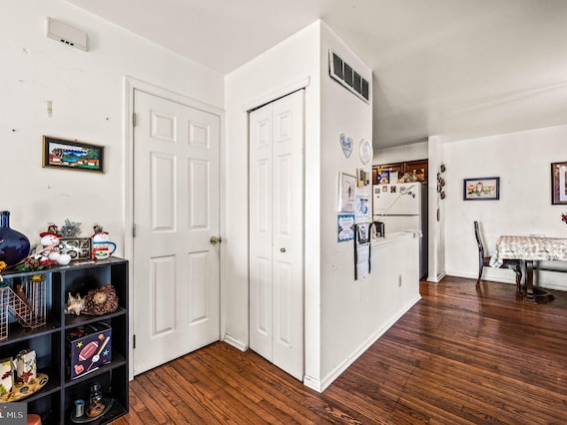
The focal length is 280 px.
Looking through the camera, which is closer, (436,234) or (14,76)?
(14,76)

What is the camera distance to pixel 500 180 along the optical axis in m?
4.76

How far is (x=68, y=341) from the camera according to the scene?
147 centimetres

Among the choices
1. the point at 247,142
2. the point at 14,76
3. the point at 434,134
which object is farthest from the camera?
the point at 434,134

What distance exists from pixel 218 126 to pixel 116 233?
1.24 meters

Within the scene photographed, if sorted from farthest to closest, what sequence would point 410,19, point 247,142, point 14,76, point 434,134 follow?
point 434,134
point 247,142
point 410,19
point 14,76

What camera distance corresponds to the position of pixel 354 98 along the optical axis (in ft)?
7.58

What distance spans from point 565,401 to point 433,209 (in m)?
3.28

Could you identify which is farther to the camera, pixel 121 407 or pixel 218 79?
pixel 218 79

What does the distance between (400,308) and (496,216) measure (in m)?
2.96

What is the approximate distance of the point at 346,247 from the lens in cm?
217

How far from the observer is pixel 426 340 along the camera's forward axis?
263 cm

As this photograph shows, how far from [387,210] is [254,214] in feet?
11.4

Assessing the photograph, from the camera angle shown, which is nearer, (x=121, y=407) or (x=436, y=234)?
(x=121, y=407)

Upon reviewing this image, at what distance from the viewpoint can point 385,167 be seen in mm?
5631

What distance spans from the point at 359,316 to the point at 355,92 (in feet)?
6.18

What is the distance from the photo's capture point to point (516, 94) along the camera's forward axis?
10.2 feet

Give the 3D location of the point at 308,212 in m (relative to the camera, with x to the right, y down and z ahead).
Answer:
(0.18, 0.00, 1.95)

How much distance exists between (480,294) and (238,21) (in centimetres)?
456

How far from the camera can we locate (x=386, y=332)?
2796mm

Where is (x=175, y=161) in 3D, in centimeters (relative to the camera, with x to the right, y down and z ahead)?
(-86, -41, 218)

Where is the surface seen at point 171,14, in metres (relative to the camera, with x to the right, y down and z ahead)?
(-0.74, -1.30, 1.80)

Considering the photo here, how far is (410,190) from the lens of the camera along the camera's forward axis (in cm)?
478
